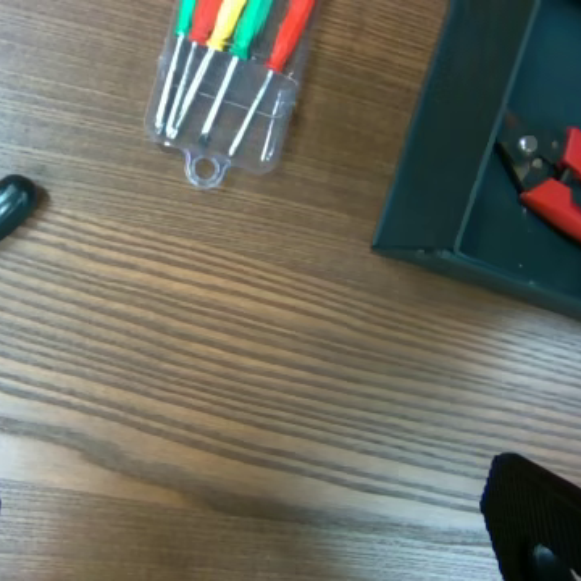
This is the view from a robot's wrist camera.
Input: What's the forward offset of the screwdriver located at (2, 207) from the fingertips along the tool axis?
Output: 6.8 in
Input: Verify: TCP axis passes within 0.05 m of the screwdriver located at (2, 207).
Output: nope
